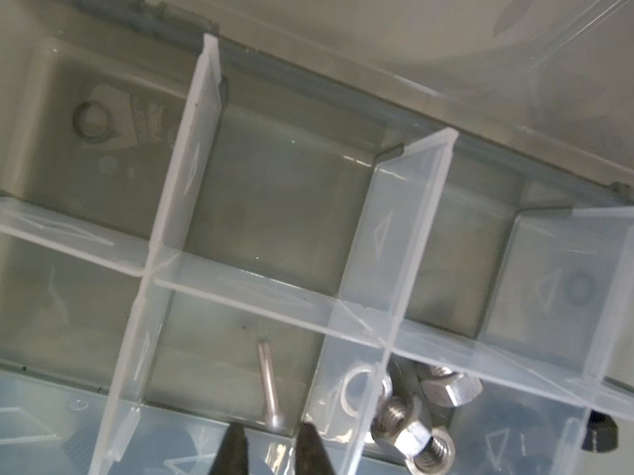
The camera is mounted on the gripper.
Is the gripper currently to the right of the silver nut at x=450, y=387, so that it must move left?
No.
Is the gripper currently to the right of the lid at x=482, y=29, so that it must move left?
No.
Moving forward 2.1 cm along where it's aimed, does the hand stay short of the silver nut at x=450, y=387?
Yes.
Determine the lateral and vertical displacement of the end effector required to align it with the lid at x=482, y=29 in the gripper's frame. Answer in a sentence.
The alignment correction needed for the lid at x=482, y=29 in the gripper's own frame is 9.3 cm right and 9.8 cm up.
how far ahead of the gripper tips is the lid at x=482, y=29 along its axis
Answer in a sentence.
The forward offset of the lid at x=482, y=29 from the gripper's fingertips along the approach axis is 11.4 cm.
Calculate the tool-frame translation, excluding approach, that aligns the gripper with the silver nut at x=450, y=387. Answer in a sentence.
The in-plane displacement from the gripper axis to the silver nut at x=450, y=387 amounts to 7.3 cm right and 2.5 cm down.
